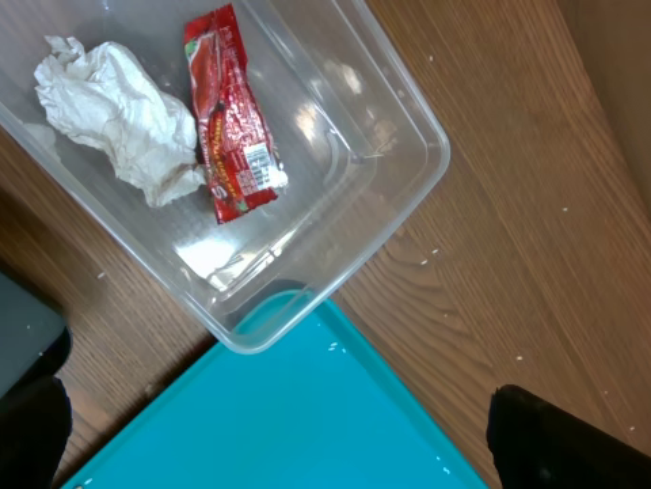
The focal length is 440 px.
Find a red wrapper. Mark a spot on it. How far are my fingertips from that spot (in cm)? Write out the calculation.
Where the fingertips would meet: pixel (276, 401), depth ≈ 9.5 cm
Red wrapper: pixel (244, 167), depth ≈ 31.7 cm
Forward = object depth - fingertip depth = 31.7 - 9.5 = 22.2 cm
Right of the fingertips ≈ -2.5 cm
Down from the fingertips ≈ -8.9 cm
Distance = √(forward² + right² + down²) = √(22.2² + (-2.5)² + (-8.9)²) = 24.0 cm
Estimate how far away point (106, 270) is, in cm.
32.1
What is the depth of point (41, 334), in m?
0.311
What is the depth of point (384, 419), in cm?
41.0
